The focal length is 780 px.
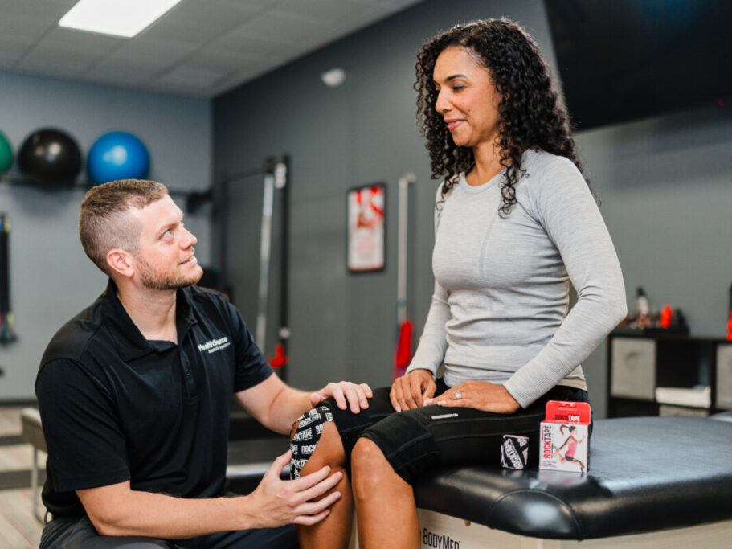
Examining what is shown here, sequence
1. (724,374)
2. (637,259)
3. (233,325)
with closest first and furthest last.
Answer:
(233,325) < (724,374) < (637,259)

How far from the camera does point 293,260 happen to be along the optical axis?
563cm

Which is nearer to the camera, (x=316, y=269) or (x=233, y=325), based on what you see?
(x=233, y=325)

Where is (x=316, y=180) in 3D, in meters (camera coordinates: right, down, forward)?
(-0.34, -0.65, 5.40)

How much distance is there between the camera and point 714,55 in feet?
9.55

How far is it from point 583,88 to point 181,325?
2.47m

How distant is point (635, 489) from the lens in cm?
114

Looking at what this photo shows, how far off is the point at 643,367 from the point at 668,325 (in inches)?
8.7

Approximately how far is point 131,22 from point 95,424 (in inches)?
162

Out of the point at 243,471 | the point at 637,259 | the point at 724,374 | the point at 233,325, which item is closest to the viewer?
the point at 233,325

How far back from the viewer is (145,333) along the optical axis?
1457 millimetres

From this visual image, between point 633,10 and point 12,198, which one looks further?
point 12,198

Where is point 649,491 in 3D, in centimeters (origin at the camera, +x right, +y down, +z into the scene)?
(41, 32, 115)

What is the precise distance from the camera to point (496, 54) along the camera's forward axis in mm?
1431

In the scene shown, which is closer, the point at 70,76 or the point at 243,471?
the point at 243,471

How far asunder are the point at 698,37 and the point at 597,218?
2.02 m

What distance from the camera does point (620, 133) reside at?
350cm

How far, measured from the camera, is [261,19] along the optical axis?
4735 millimetres

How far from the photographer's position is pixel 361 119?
4.98 m

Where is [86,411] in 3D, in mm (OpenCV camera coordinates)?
(-467, 228, 1296)

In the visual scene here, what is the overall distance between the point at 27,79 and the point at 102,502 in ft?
18.1

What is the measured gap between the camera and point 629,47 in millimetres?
3167

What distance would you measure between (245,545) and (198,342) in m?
0.40
